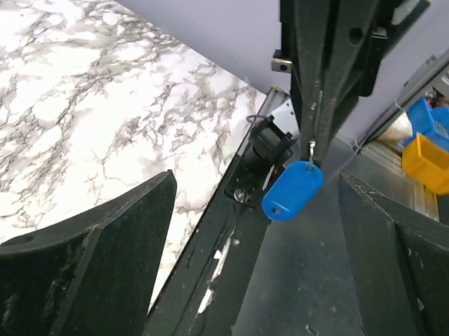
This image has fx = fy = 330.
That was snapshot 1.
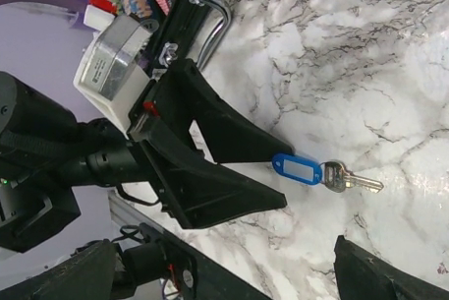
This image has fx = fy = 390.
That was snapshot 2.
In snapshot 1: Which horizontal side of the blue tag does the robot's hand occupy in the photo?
left
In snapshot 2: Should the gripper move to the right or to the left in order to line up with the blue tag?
right
